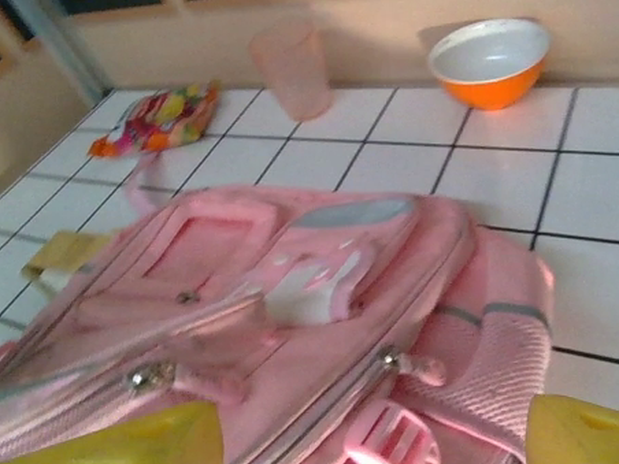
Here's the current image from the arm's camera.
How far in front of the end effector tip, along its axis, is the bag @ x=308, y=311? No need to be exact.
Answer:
Approx. 8 inches.
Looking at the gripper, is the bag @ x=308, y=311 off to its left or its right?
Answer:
It's left for the bag @ x=308, y=311.
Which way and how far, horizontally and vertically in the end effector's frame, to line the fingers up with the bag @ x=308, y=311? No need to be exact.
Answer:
The gripper should go 1 inch left and 5 inches down.
